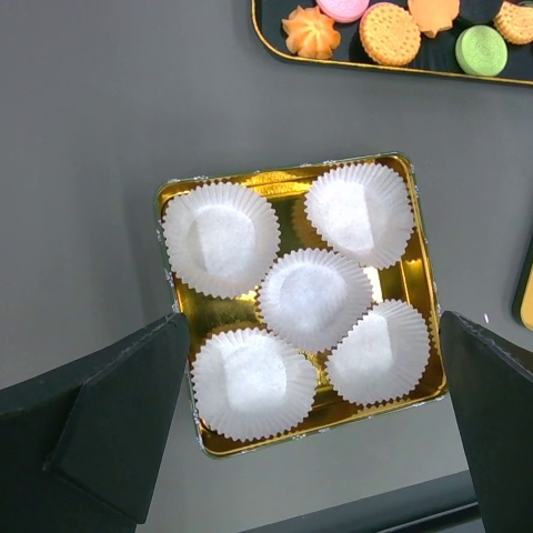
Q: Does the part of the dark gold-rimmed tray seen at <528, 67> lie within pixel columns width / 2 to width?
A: Yes
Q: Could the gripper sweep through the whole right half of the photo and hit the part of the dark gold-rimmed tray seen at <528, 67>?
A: Yes
